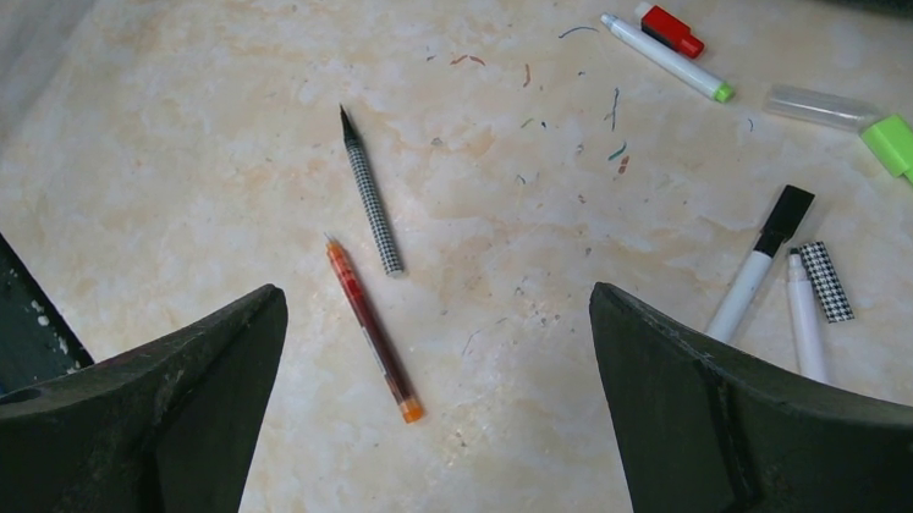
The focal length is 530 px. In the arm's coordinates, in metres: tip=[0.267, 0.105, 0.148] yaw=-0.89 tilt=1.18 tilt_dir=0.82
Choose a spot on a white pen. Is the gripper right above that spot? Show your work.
White pen: pixel (716, 90)
Spot straight below the gripper: (530, 335)
Gap right in the image ≈ 0.102 m
Gap up in the image ≈ 0.115 m
Image right, in the arm's axes = (cos(yaw), sin(yaw)) = (cos(-0.89), sin(-0.89)) = (0.629, -0.777)
Image up, in the arm's axes = (-sin(yaw), cos(yaw)) = (0.777, 0.629)
Move = gap right × image right + gap up × image up = 0.102 × (0.629, -0.777) + 0.115 × (0.777, 0.629) = (0.154, -0.007) m
New position = tip + move = (0.267, 0.105) + (0.154, -0.007) = (0.421, 0.098) m
Length of the move = √(0.154² + (-0.007)²) = 0.154 m
Lined up (within 0.02 m)? 0.154 ≥ 0.02, so no
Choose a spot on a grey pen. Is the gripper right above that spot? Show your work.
Grey pen: pixel (353, 143)
Spot straight below the gripper: (530, 335)
Gap right in the image ≈ -0.104 m
Gap up in the image ≈ 0.120 m
Image right, in the arm's axes = (cos(yaw), sin(yaw)) = (cos(-0.89), sin(-0.89)) = (0.629, -0.777)
Image up, in the arm's axes = (-sin(yaw), cos(yaw)) = (0.777, 0.629)
Move = gap right × image right + gap up × image up = -0.104 × (0.629, -0.777) + 0.120 × (0.777, 0.629) = (0.028, 0.156) m
New position = tip + move = (0.267, 0.105) + (0.028, 0.156) = (0.295, 0.261) m
Length of the move = √(0.028² + 0.156²) = 0.158 m
Lined up (within 0.02 m)? 0.158 ≥ 0.02, so no
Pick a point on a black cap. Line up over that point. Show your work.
Black cap: pixel (792, 207)
Spot straight below the gripper: (530, 335)
Gap right in the image ≈ 0.125 m
Gap up in the image ≈ 0.051 m
Image right, in the arm's axes = (cos(yaw), sin(yaw)) = (cos(-0.89), sin(-0.89)) = (0.629, -0.777)
Image up, in the arm's axes = (-sin(yaw), cos(yaw)) = (0.777, 0.629)
Move = gap right × image right + gap up × image up = 0.125 × (0.629, -0.777) + 0.051 × (0.777, 0.629) = (0.118, -0.065) m
New position = tip + move = (0.267, 0.105) + (0.118, -0.065) = (0.385, 0.040) m
Length of the move = √(0.118² + (-0.065)²) = 0.135 m
Lined up to begin with (within 0.02 m)? 0.135 ≥ 0.02, so no
